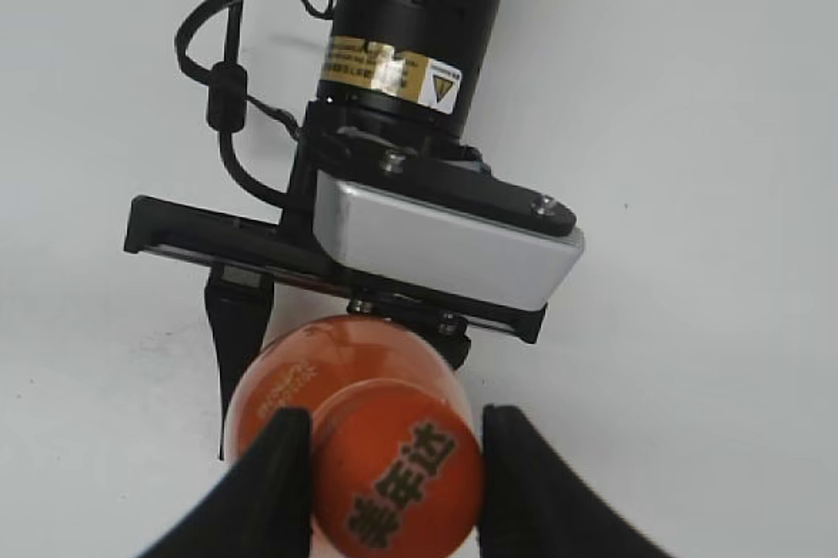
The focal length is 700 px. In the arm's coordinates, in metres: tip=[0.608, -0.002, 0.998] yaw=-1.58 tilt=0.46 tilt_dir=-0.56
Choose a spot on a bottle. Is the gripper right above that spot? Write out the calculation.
Bottle: pixel (397, 467)
Spot straight below the gripper: (398, 465)
Offset right in the image ≈ -0.003 m
Offset up in the image ≈ 0.003 m
Image right, in the arm's axes = (cos(yaw), sin(yaw)) = (cos(-1.58), sin(-1.58)) = (-0.009, -1.000)
Image up, in the arm's axes = (-sin(yaw), cos(yaw)) = (1.000, -0.009)
Move = offset right × image right + offset up × image up = -0.003 × (-0.009, -1.000) + 0.003 × (1.000, -0.009) = (0.003, 0.003) m
Target = tip + move = (0.608, -0.002) + (0.003, 0.003) = (0.611, 0.001) m
Length of the move = √(0.003² + 0.003²) = 0.004 m
Lined up (within 0.02 m)? 0.004 < 0.02, so yes
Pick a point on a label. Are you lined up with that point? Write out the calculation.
Label: pixel (360, 63)
Spot straight below the gripper: (398, 465)
Offset right in the image ≈ 0.031 m, ignoring height (the point only appears left of the landing spot because of the viewpoint)
Offset up in the image ≈ 0.123 m
Image right, in the arm's axes = (cos(yaw), sin(yaw)) = (cos(-1.58), sin(-1.58)) = (-0.009, -1.000)
Image up, in the arm's axes = (-sin(yaw), cos(yaw)) = (1.000, -0.009)
Move = offset right × image right + offset up × image up = 0.031 × (-0.009, -1.000) + 0.123 × (1.000, -0.009) = (0.123, -0.032) m
Target = tip + move = (0.608, -0.002) + (0.123, -0.032) = (0.731, -0.034) m
Length of the move = √(0.123² + (-0.032)²) = 0.127 m
Lined up (within 0.02 m)? 0.127 ≥ 0.02, so no
